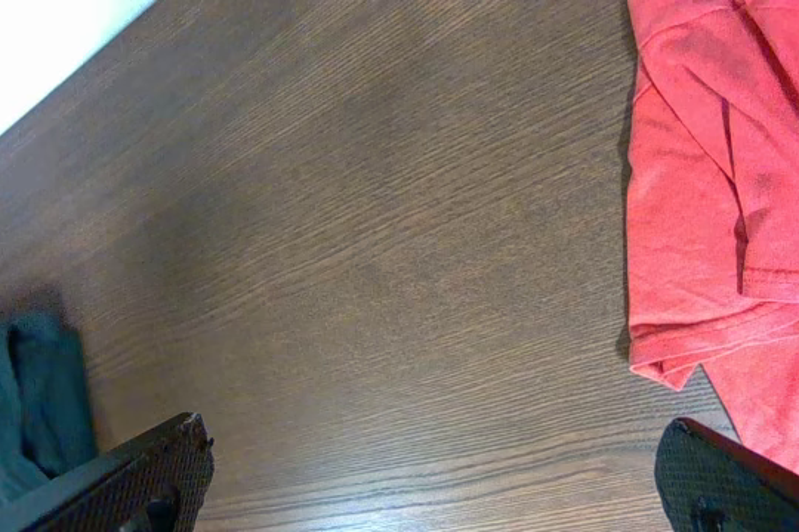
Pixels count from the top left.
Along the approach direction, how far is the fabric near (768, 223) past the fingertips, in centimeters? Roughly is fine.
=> 15 centimeters
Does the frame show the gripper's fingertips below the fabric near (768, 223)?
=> Yes
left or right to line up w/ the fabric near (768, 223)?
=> Right
